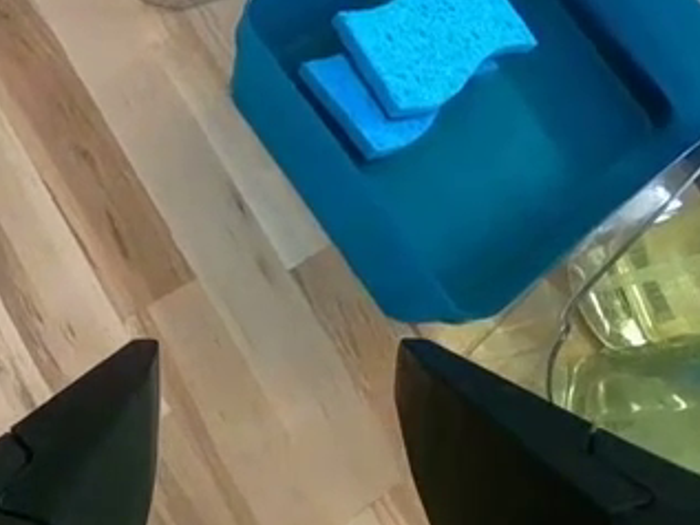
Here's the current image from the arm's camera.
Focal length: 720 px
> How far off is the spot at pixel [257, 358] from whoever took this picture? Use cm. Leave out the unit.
35.3
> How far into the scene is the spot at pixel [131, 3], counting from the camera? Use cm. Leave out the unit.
37.6
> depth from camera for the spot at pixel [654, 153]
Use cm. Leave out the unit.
47.5
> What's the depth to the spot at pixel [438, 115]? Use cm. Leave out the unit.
43.5
